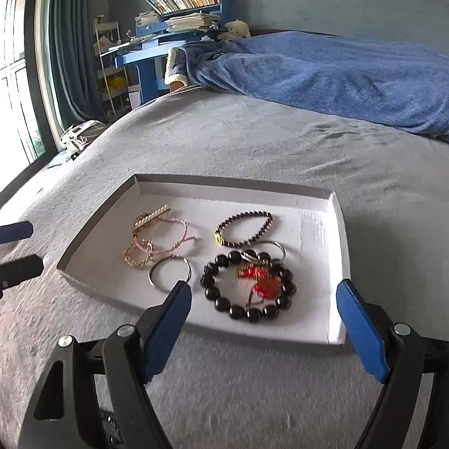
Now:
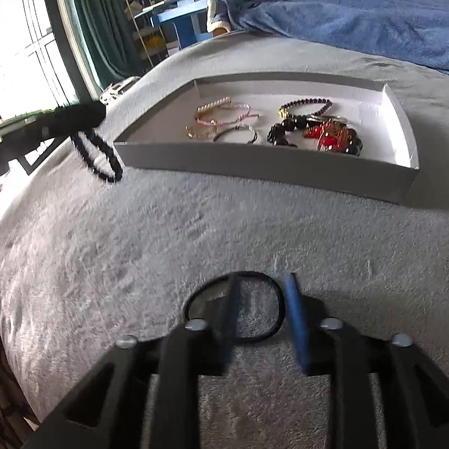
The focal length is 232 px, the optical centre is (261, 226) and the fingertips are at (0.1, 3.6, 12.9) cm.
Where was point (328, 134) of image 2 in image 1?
[260, 280]
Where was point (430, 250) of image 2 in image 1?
[350, 399]
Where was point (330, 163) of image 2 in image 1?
[254, 341]
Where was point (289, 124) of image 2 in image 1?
[222, 261]
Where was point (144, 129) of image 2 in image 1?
[84, 245]
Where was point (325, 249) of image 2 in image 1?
[251, 408]
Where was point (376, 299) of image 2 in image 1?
[292, 445]
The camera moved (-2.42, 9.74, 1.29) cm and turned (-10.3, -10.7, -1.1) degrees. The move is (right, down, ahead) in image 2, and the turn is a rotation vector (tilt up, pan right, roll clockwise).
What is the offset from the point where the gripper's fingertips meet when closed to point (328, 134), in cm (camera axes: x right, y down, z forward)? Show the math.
In image 1: (260, 280)
Lens distortion: too large to triangulate
Estimated depth ~ 19.2 cm
Right of the camera ~ 6.0 cm
Down from the camera ~ -8.3 cm
Offset = (right, down, depth) - fingertips = (6.0, -8.3, 19.2) - (0.1, 3.6, 12.9) = (5.9, -11.9, 6.3) cm
Between the fingers? no
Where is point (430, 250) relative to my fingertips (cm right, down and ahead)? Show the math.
In image 1: (350, 399)
Lens distortion: too large to triangulate
Estimated depth ~ 13.1 cm
Right of the camera ~ 12.0 cm
Down from the camera ~ 1.7 cm
Offset = (right, down, depth) - fingertips = (12.0, 1.7, 13.1) - (0.1, 3.6, 12.9) = (11.9, -1.9, 0.2) cm
Between the fingers? no
